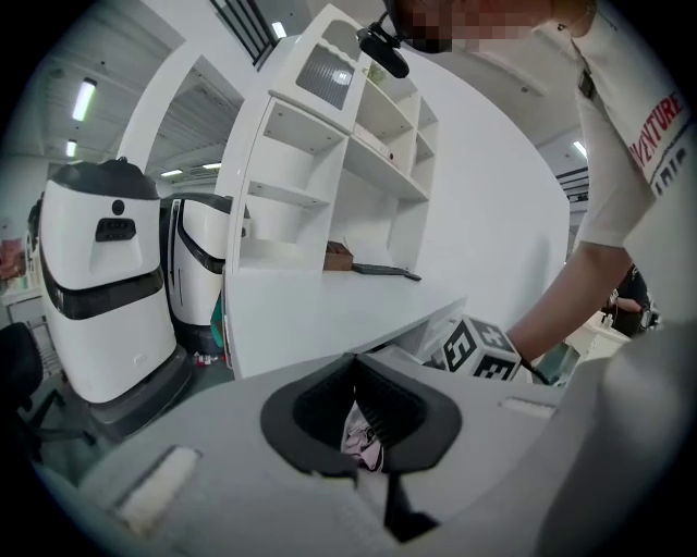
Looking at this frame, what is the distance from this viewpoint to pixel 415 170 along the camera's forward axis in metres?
0.879

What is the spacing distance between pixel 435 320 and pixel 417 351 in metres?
0.090

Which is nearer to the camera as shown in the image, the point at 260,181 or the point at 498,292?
the point at 260,181

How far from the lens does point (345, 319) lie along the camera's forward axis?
0.799 ft

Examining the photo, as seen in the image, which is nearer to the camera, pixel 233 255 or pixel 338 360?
pixel 338 360

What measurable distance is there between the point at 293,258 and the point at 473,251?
0.872 metres

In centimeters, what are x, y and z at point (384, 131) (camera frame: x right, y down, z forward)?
(17.7, -76.3, 67.5)

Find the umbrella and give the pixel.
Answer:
(359, 438)

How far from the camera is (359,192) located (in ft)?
3.347

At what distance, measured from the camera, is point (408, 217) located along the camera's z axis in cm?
95.2

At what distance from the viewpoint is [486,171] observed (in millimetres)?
654

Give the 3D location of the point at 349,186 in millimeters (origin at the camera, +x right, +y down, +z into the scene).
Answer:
(-11, -607, 1006)

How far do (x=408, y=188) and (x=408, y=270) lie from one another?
46.8 centimetres

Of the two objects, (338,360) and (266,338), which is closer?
(338,360)

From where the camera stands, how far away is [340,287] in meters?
0.412

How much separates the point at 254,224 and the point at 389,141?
3.509 ft

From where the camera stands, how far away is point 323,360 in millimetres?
95

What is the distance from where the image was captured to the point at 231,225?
326 millimetres
